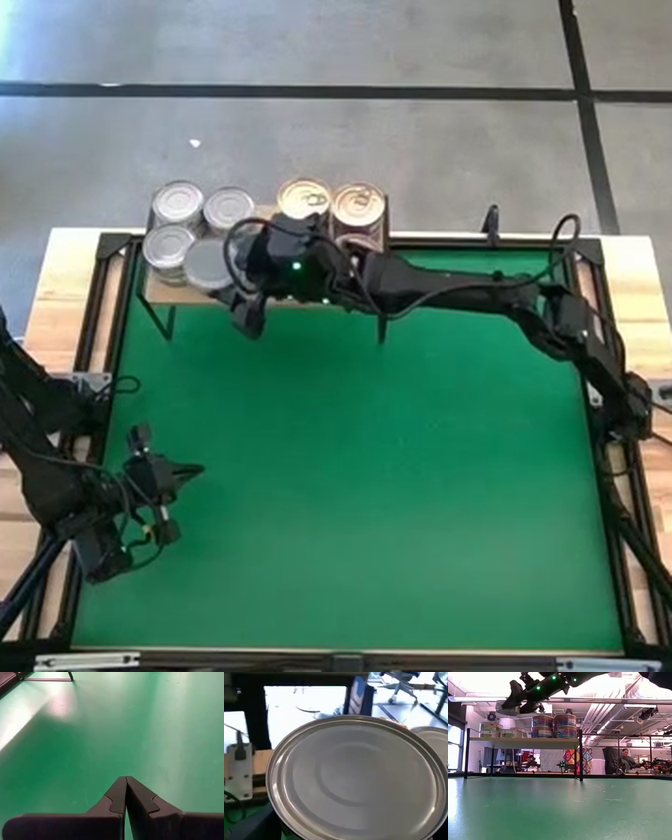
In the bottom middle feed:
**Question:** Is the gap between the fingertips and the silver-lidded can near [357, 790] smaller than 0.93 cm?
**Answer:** no

